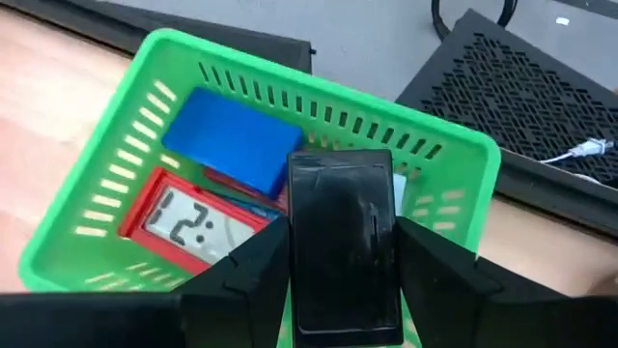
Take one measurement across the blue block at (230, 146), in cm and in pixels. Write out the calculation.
Real span ≈ 3.4 cm
Edges: (219, 171), (250, 107)
Span in the image = √((250 - 219)² + (171 - 107)²) = 71 px
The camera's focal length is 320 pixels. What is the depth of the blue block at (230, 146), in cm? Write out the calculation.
Depth = focal length · real span / span in the image = 320 · 3.4 / 71 = 15.3 cm
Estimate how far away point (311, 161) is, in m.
0.103
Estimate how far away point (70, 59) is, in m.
0.199
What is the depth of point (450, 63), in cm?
48.7
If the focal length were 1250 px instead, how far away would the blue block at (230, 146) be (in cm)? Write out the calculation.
Depth = focal length · real span / span in the image = 1250 · 3.4 / 71 = 59.9 cm
